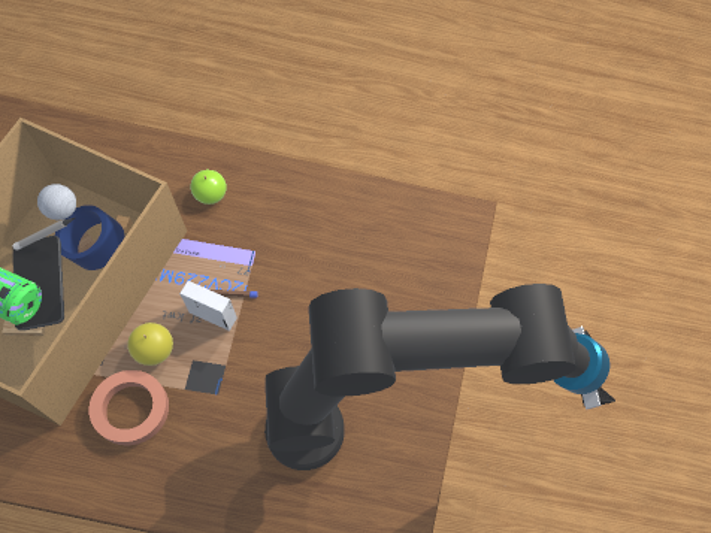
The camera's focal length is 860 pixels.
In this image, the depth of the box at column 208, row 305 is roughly 1.40 m.
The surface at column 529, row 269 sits 2.41 m from the camera.
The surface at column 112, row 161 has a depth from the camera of 1.41 m.
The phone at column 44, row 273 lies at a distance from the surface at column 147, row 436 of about 0.30 m.
